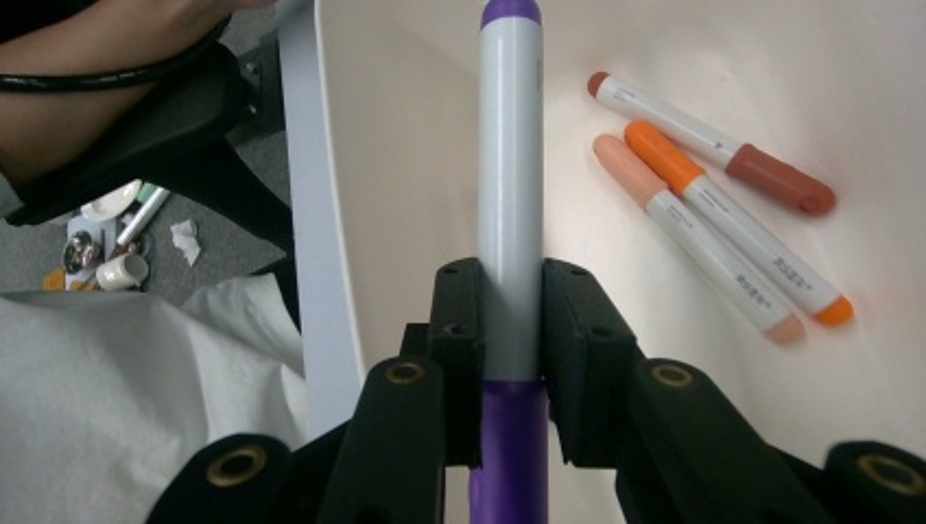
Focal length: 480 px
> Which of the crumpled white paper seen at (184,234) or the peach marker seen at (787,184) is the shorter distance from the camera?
Should be the peach marker.
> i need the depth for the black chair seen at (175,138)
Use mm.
Close to 358mm.
